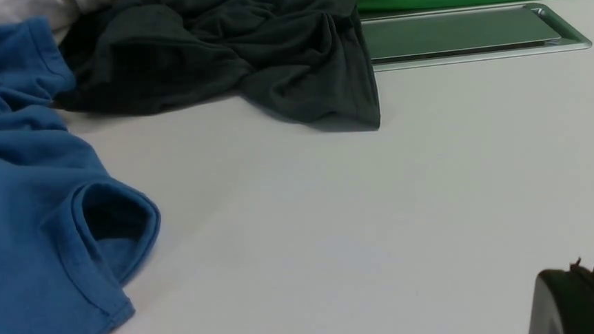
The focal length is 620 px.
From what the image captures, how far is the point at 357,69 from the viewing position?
20.48 inches

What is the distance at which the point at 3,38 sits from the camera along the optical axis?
1.571 feet

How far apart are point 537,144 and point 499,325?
0.17 metres

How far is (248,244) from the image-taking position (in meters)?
0.37

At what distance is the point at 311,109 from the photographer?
0.48 meters

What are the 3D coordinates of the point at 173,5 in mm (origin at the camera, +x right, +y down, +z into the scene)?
(-104, -138, 542)

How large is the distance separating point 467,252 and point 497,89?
19.7 cm

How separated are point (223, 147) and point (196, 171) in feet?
0.11

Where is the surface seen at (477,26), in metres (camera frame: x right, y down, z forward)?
(0.177, -0.138, 0.599)

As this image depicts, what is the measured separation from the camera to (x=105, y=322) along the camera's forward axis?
0.32m

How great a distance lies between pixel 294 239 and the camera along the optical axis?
0.37m

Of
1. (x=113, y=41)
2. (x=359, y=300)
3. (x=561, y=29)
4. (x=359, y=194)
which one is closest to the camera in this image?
(x=359, y=300)

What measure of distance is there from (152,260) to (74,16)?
0.827ft

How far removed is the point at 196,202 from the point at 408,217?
0.446 feet

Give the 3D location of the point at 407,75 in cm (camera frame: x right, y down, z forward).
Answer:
(9.5, -7.9, 52.9)

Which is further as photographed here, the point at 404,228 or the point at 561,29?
the point at 561,29

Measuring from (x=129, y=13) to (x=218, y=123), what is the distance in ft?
0.37

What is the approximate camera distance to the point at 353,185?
407mm

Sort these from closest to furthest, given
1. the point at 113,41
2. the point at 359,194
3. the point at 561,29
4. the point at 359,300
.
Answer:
the point at 359,300 → the point at 359,194 → the point at 113,41 → the point at 561,29

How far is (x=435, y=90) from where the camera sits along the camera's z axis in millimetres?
502

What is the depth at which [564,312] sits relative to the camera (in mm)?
97

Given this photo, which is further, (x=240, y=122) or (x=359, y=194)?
(x=240, y=122)

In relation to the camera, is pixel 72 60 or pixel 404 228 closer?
pixel 404 228
